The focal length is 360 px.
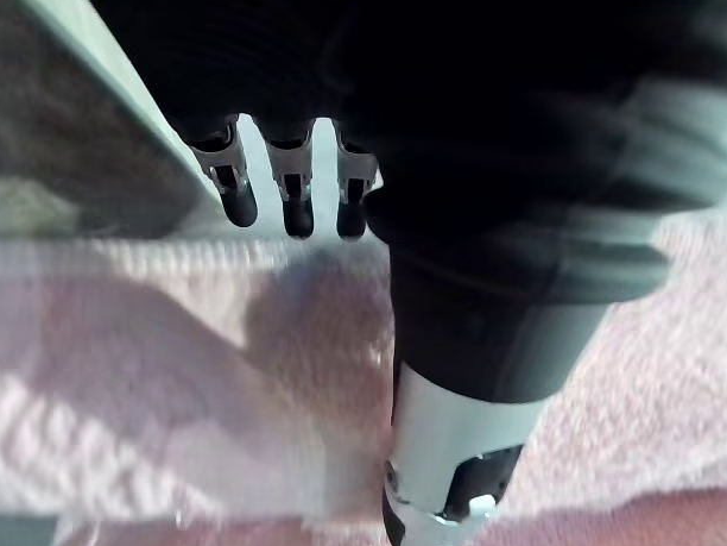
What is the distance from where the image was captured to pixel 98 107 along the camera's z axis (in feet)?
0.347

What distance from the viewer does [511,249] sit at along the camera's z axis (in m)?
0.053

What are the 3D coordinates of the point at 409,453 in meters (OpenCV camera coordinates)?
(0.011, 0.044, 0.086)

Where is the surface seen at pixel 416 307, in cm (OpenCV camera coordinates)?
(1.0, 0.6, 6.7)

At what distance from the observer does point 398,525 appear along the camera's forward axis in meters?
0.094

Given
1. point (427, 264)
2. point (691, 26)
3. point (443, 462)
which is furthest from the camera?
point (443, 462)

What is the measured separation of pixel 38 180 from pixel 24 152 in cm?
1.4

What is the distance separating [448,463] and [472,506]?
0.052ft

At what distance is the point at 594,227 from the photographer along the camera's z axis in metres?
0.052

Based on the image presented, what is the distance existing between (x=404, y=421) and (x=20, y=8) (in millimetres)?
123

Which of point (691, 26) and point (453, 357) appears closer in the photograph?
point (691, 26)

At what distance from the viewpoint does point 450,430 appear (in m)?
0.075

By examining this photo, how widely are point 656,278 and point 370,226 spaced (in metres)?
0.050

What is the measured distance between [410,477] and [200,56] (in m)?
0.103

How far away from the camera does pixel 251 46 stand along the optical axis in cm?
6.3

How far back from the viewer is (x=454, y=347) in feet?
0.209

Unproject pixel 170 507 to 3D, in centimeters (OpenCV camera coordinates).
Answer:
(-7.6, 9.2, 13.9)

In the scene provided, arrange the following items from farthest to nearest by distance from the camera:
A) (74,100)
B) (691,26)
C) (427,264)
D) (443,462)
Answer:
1. (74,100)
2. (443,462)
3. (427,264)
4. (691,26)

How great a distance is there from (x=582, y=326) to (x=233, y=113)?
85 mm

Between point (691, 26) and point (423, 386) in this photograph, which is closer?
point (691, 26)

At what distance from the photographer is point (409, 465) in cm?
8.7

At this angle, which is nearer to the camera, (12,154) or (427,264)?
(427,264)

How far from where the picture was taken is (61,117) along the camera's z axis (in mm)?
105
